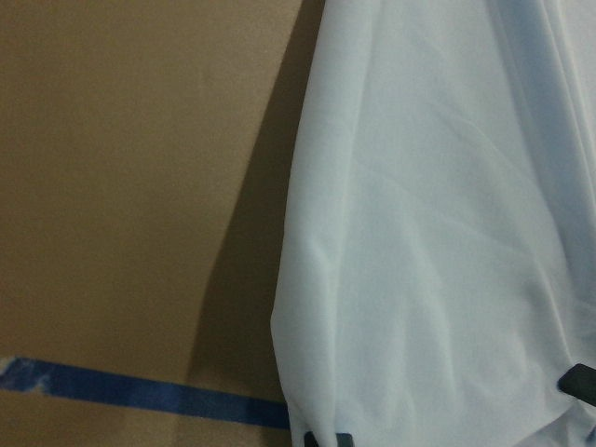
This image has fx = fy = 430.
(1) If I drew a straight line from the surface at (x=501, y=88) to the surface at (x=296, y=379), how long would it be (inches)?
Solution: My estimate is 8.7 in.
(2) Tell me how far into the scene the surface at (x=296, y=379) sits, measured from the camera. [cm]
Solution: The camera is 15.1 cm from the surface at (x=296, y=379).
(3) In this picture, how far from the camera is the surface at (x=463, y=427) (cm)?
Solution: Close to 22.9 cm.
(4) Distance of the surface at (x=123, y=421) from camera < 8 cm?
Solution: no
